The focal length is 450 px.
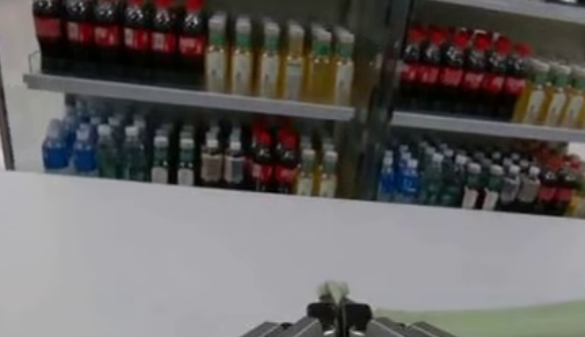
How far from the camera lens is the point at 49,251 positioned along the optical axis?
0.371 metres

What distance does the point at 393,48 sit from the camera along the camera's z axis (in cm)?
117.6

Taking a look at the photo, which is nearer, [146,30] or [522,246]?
[522,246]

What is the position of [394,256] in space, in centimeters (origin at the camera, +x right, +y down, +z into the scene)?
(10.0, 8.6, 42.9)

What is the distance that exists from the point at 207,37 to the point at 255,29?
0.450 ft

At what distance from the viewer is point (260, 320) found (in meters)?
0.325

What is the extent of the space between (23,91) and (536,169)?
5.197ft

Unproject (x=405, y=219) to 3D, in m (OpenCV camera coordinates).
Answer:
(0.129, 0.059, 0.501)

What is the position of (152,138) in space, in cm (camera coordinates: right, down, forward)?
(-42.6, -8.8, 139.0)

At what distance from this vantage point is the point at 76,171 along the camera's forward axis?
4.378 ft

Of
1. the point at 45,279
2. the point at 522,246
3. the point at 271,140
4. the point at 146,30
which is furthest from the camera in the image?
the point at 271,140

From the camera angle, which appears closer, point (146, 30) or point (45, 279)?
point (45, 279)

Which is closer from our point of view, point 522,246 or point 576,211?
point 522,246

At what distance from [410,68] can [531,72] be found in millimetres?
404

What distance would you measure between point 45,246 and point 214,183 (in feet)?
3.301

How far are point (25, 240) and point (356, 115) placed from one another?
3.425 ft

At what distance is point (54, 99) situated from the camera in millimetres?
1491

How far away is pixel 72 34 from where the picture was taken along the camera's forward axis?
121.2 centimetres

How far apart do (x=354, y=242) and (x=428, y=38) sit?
106.6 cm

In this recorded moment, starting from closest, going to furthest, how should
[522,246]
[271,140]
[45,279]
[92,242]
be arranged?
[45,279], [92,242], [522,246], [271,140]

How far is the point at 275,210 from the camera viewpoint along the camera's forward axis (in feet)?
1.589

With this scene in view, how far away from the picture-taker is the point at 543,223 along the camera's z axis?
53.5 centimetres

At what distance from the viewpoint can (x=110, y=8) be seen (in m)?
1.205
